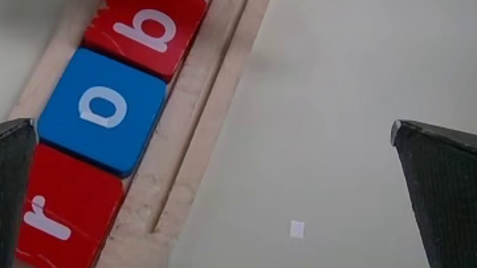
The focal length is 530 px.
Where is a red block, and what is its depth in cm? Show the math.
Position in the image: (146, 21)
Endpoints: (103, 2), (190, 43)
Size in pixels = √((190 − 103)² + (43 − 2)²) = 96 px
Actual size ≈ 3.0 cm
Depth = focal length × actual size / size in pixels = 530 × 3.0 / 96 = 16.6 cm
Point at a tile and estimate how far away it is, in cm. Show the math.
Position in the image: (105, 105)
Endpoints: (55, 89), (151, 132)
Size in pixels = √((151 − 55)² + (132 − 89)²) = 105 px
Actual size ≈ 3.1 cm
Depth = focal length × actual size / size in pixels = 530 × 3.1 / 105 = 15.6 cm
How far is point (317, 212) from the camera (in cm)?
15.7
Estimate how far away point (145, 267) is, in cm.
14.4
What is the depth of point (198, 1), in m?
0.17
